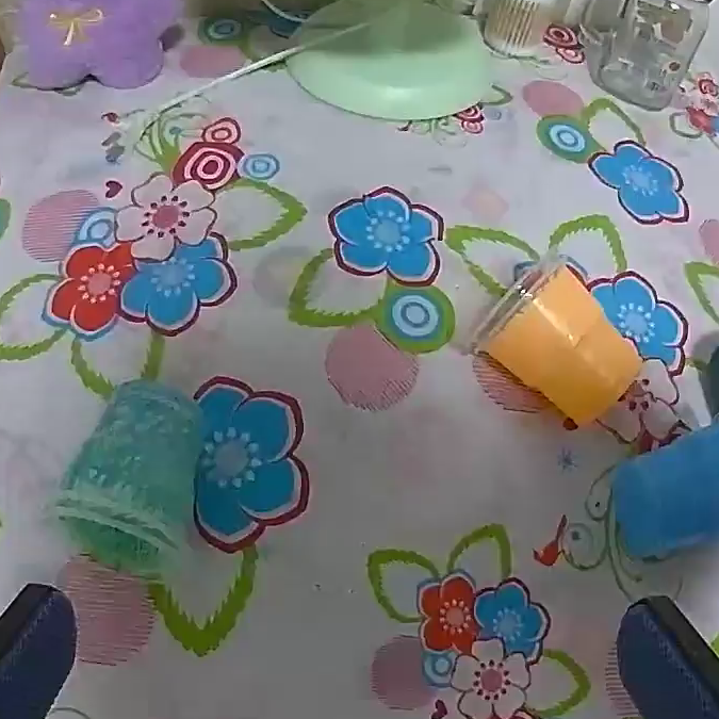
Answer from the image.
Q1. Who's farther from the camera here, the orange cup at (x=545, y=330) or the green cup at (x=125, y=499)?
A1. the orange cup

Q2. Can you estimate how wide the green cup at (x=125, y=499) actually is? I need it in cm.
A2. 5.8 centimetres

